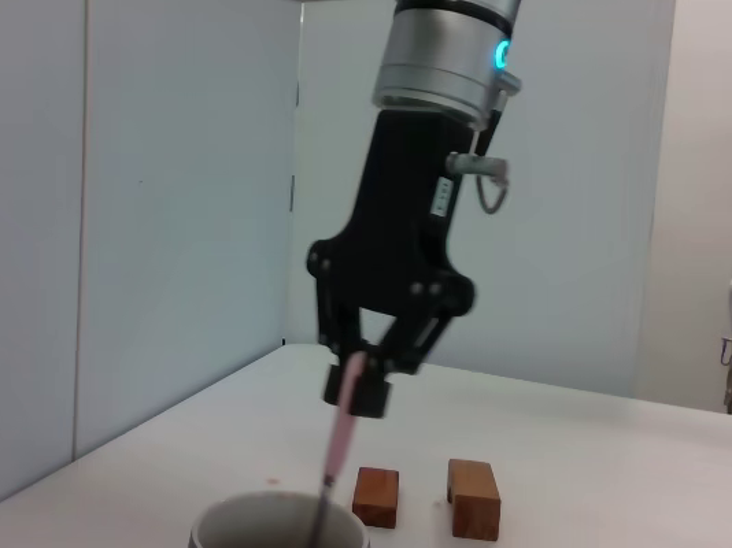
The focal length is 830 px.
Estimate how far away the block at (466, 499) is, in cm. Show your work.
Real size ≈ 3.5 cm
Edges: (448, 498), (501, 501)
Size in pixels = √((501 - 448)² + (501 - 498)²) = 53 px
Depth = focal length × real size / size in pixels = 830 × 3.5 / 53 = 54.8 cm
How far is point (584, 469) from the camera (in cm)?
68.2
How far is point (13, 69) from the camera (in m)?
0.55
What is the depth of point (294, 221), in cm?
102.4
